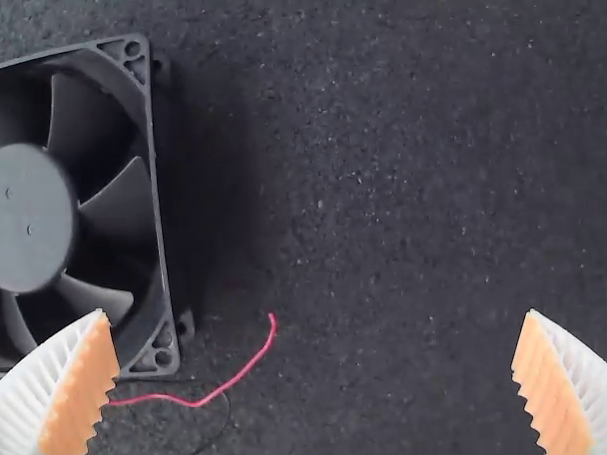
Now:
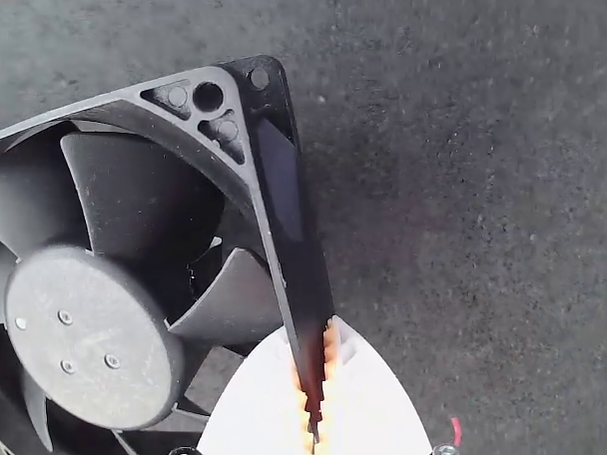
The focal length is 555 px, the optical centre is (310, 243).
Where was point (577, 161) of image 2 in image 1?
[357, 128]
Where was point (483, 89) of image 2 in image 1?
[255, 74]
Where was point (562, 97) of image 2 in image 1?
[334, 70]
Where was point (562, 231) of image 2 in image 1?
[352, 199]
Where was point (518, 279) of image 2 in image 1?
[313, 252]
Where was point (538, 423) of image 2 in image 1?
[375, 410]
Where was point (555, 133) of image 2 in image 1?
[330, 104]
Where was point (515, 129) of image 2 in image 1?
[288, 105]
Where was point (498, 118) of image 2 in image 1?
[271, 97]
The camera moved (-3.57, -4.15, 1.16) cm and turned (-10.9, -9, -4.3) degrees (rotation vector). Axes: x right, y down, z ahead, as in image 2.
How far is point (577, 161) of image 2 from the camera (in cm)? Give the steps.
Same point in image 1: (357, 128)
Lens distortion: too large to triangulate
Depth ≈ 14.7 cm
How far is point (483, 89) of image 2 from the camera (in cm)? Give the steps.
Same point in image 1: (255, 74)
Lens distortion: too large to triangulate
Depth ≈ 14.3 cm
